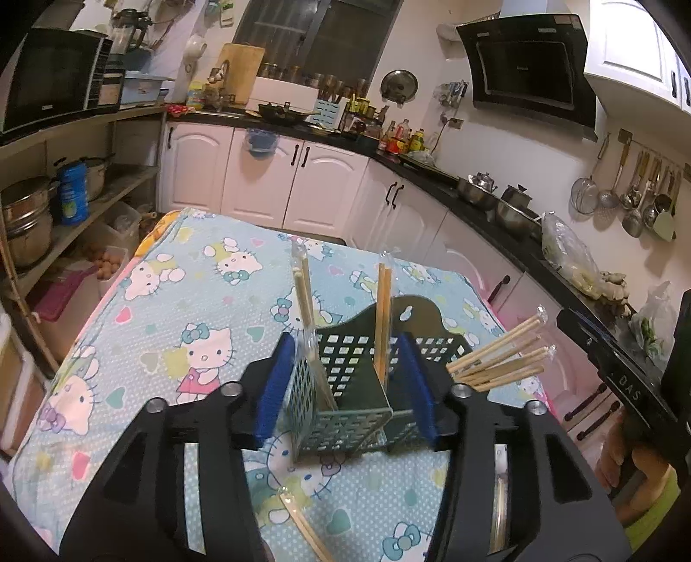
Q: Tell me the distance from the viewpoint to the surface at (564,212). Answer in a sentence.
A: It's about 0.85 m away.
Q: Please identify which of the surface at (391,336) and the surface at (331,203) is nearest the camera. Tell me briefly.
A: The surface at (391,336), it seems.
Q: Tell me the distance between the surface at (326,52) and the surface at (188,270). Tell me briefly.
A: roughly 2.04 m
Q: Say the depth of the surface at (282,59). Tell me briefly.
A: Somewhere near 1.47 m.
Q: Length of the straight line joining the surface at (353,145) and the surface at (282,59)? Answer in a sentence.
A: I'd say 1.01 m.
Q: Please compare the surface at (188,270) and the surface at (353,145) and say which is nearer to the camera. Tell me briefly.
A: The surface at (188,270), it seems.
